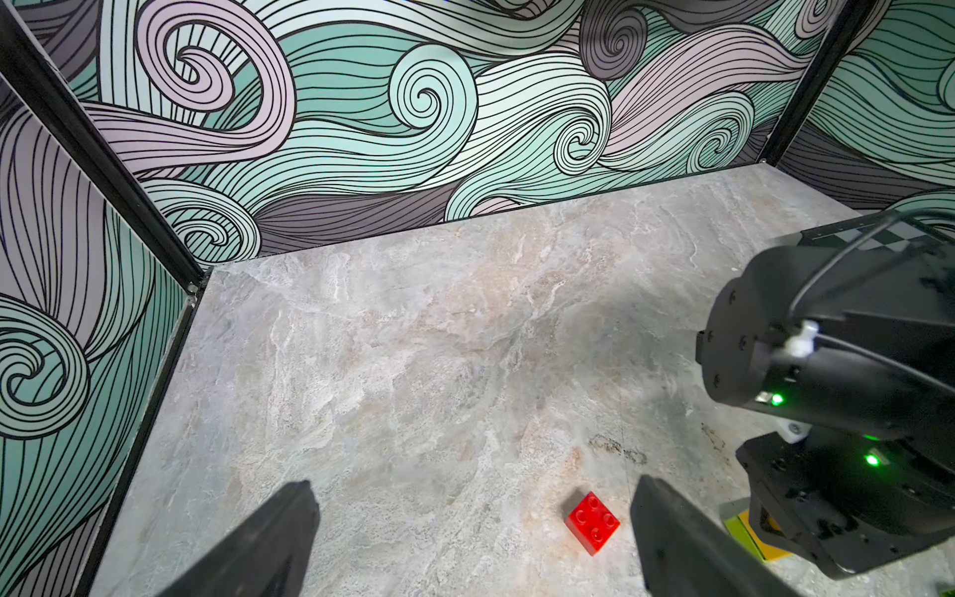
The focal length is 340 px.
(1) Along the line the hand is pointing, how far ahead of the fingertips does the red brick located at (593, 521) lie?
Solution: 116mm or so.
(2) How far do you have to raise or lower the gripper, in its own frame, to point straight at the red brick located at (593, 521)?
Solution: You'd move 199mm down.
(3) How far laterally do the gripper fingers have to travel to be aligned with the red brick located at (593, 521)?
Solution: Looks like 105mm right.
